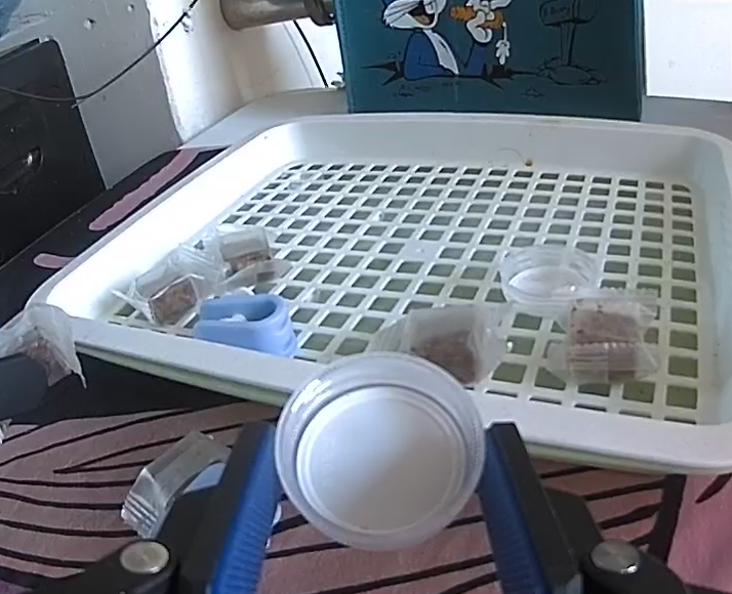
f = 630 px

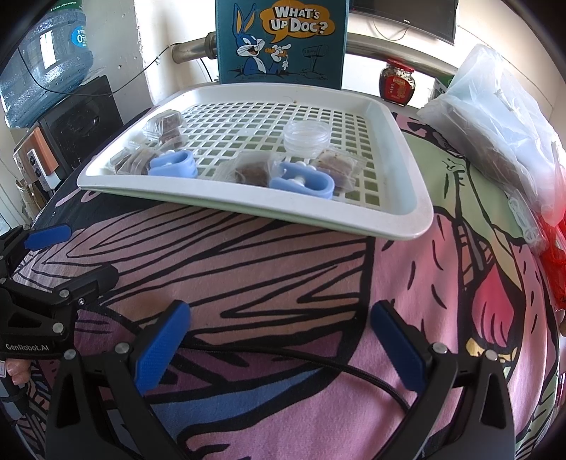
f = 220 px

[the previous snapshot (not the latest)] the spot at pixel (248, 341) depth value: 237 millimetres
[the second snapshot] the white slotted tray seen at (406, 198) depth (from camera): 125 millimetres
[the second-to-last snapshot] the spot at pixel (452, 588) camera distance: 167 millimetres
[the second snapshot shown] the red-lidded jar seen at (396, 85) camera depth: 322 millimetres
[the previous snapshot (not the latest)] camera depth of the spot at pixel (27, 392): 173 millimetres
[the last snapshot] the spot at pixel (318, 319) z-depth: 110 millimetres
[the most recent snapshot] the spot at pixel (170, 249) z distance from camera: 137 millimetres
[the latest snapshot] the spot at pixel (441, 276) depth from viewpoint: 121 millimetres
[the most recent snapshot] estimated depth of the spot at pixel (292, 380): 91 millimetres
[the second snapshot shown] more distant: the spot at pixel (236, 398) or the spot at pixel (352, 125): The spot at pixel (352, 125)
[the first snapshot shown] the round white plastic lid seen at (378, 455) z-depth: 120 millimetres
